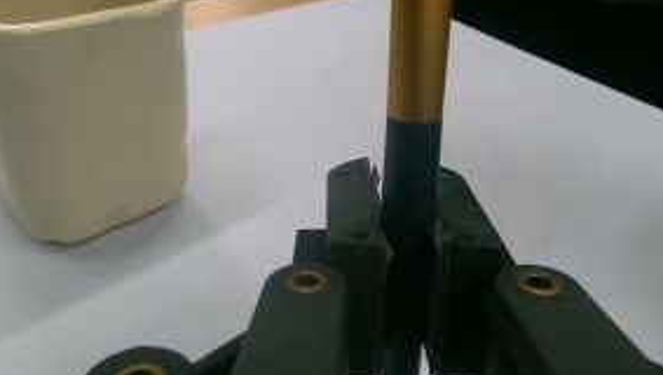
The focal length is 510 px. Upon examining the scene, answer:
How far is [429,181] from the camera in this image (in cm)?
8.3

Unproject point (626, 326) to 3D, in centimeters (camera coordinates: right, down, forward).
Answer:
(15.0, 7.1, 25.2)

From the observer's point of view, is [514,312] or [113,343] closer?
[514,312]

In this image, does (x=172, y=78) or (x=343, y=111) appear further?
(x=343, y=111)

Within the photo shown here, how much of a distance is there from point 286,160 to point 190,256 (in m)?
0.097

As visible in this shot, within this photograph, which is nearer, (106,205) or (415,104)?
(415,104)

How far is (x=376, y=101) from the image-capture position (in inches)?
15.52

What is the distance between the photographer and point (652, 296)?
0.271 metres

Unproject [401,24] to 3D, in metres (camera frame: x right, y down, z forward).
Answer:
(0.010, -0.024, 0.075)

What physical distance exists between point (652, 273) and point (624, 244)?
23 mm

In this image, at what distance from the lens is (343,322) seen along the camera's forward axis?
0.066 metres

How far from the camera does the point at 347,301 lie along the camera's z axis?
0.233 ft

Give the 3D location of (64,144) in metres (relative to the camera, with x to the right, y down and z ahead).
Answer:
(-0.105, -0.017, 0.202)

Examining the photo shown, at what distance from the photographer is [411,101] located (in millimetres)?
78

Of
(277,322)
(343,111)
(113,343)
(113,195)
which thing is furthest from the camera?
(343,111)

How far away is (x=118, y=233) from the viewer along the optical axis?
0.253 m

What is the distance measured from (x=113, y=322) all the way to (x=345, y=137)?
0.193m

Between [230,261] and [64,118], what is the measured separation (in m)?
0.098

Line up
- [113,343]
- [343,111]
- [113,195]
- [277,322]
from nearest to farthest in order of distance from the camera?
[277,322], [113,343], [113,195], [343,111]

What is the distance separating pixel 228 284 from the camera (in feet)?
0.782

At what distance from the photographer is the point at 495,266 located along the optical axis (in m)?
0.078

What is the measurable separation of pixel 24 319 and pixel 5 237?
0.052 metres

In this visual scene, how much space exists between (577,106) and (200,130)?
0.317 metres
